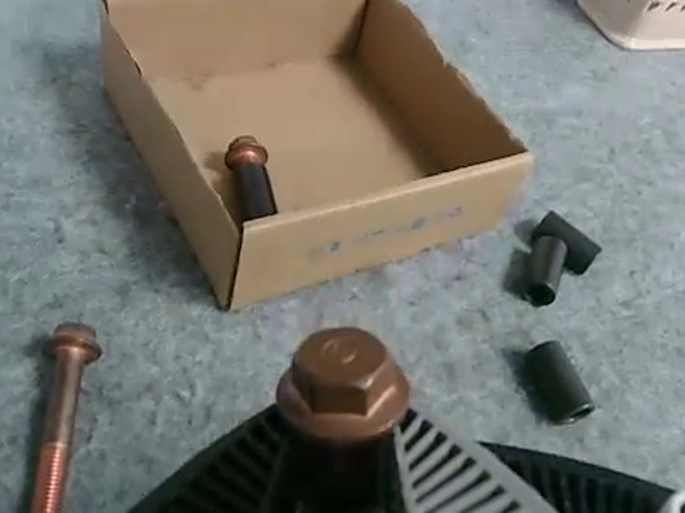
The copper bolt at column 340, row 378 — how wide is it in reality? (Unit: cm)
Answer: roughly 2 cm
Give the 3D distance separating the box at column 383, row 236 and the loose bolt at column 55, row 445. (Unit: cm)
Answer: roughly 15 cm
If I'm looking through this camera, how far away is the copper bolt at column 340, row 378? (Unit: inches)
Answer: roughly 5 in
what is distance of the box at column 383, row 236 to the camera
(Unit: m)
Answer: roughly 0.31 m
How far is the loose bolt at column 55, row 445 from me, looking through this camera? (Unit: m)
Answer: roughly 0.24 m
